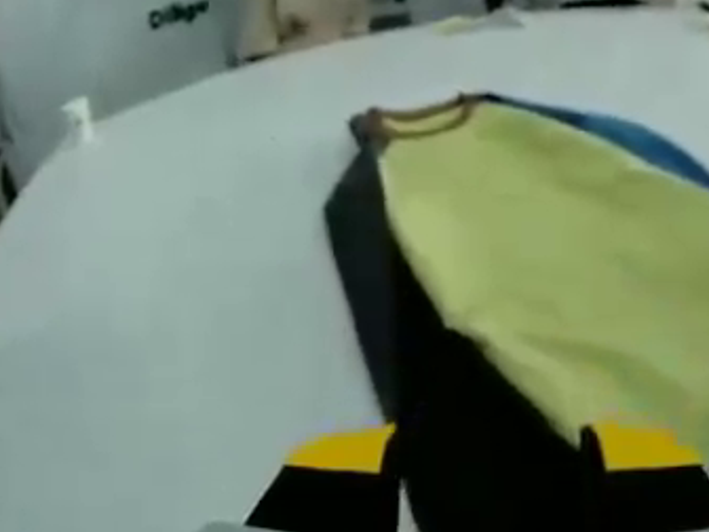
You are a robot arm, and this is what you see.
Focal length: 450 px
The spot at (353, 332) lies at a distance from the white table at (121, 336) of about 18 cm.
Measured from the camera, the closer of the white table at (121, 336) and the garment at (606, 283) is the garment.
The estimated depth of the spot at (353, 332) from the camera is 26 cm.
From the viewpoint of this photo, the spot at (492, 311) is 23 cm away.
